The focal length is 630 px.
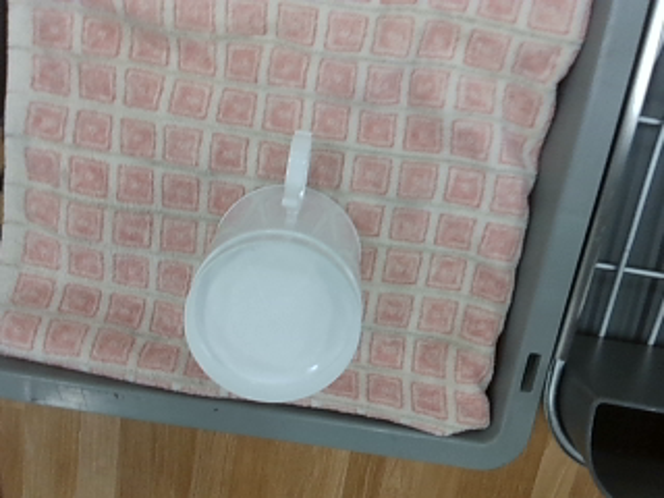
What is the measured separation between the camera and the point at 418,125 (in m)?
0.298

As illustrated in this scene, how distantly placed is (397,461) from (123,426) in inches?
7.63

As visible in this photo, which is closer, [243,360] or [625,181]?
[243,360]

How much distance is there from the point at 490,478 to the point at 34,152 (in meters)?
0.363

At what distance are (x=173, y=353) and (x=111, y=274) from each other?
0.166 ft

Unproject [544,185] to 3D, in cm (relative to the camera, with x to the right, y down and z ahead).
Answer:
(9.3, -2.9, 29.5)

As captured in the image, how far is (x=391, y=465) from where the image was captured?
454 millimetres

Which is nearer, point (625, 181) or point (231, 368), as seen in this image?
point (231, 368)

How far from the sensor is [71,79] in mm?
298

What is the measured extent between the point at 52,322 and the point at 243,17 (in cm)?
17.1

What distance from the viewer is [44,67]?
0.297 metres

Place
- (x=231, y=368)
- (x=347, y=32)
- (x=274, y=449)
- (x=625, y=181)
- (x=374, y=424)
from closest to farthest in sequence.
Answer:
(x=231, y=368), (x=347, y=32), (x=374, y=424), (x=625, y=181), (x=274, y=449)

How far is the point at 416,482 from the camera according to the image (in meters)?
0.458

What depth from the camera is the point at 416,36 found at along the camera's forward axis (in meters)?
0.283

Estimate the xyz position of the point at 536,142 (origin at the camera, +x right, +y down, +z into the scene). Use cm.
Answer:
(9.0, -4.9, 29.8)

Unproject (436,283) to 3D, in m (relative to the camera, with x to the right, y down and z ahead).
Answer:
(0.047, 0.018, 0.315)

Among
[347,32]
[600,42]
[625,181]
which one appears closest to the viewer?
[600,42]

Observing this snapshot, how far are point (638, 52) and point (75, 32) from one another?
0.247 metres

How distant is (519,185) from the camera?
293 millimetres

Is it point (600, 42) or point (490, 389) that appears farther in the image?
point (490, 389)

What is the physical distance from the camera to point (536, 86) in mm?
285

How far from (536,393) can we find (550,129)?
0.125m

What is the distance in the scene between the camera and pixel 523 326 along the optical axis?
0.977 ft
